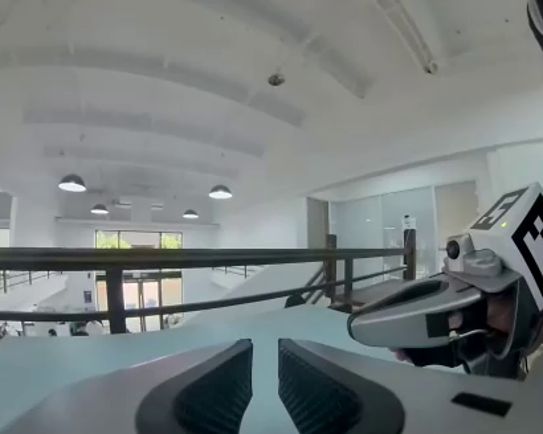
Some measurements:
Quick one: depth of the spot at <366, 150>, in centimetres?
304.5 centimetres.
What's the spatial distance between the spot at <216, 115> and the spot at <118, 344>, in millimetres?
4331 millimetres.
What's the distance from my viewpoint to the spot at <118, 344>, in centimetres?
41.9 centimetres.
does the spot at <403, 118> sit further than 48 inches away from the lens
Yes.
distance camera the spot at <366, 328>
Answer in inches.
5.3 inches.
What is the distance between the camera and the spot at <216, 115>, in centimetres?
390.0 centimetres.
